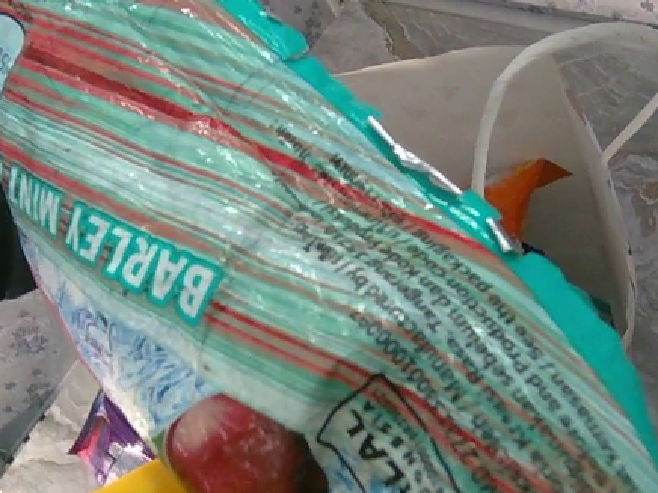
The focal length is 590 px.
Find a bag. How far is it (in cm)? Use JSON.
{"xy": [276, 287], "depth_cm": 5.9}
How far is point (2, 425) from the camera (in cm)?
70.5
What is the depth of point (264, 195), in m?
0.063
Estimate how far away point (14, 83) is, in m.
0.079
